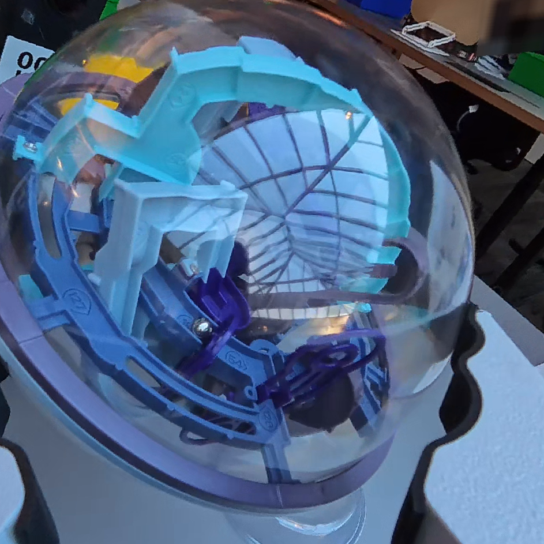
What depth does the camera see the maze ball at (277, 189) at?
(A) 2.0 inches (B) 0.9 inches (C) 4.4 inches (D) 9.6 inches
C
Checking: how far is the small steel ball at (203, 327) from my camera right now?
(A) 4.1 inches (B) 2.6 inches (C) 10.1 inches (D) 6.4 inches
A
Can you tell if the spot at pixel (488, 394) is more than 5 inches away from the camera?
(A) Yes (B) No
B
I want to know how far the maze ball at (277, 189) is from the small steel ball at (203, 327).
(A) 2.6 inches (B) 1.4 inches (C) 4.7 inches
B
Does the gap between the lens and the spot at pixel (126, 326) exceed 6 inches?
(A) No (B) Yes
A
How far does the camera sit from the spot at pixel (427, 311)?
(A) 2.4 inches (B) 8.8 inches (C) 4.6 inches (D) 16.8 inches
C
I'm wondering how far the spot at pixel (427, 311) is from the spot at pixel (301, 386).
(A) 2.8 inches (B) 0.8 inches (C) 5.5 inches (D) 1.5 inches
D
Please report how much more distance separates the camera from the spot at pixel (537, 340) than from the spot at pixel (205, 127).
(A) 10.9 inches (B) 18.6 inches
B
